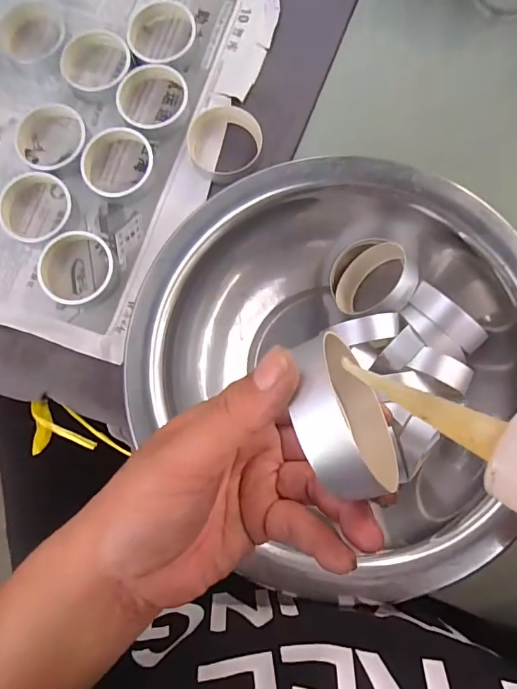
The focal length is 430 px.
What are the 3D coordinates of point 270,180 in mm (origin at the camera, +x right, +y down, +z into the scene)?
(9, -124, 327)

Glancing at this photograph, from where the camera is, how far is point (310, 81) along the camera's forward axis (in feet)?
1.323

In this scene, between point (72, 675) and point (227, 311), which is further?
point (227, 311)

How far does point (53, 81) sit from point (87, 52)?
4.1 cm

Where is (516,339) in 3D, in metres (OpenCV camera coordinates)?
(0.192, -0.004, 0.322)

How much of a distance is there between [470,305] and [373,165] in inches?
5.22

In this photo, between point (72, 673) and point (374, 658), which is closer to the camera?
point (72, 673)

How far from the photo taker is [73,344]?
1.212 ft

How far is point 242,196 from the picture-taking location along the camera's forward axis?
1.076 ft

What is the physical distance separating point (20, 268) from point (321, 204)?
268 millimetres

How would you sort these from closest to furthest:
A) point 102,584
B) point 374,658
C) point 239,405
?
1. point 239,405
2. point 102,584
3. point 374,658

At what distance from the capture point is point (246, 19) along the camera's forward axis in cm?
40.8

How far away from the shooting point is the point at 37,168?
1.273 feet

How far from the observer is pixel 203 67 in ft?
1.323

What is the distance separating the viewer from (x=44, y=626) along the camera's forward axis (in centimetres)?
19.0

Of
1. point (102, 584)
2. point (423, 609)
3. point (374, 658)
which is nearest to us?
point (102, 584)

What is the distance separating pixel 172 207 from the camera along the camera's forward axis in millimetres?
387

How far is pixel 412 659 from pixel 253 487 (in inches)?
5.04

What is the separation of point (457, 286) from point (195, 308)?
0.688 ft

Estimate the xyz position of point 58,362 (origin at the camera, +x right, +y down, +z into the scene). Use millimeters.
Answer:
(-171, 15, 370)

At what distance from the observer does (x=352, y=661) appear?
8.89 inches

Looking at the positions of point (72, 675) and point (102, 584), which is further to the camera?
point (72, 675)

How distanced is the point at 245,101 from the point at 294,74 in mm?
53
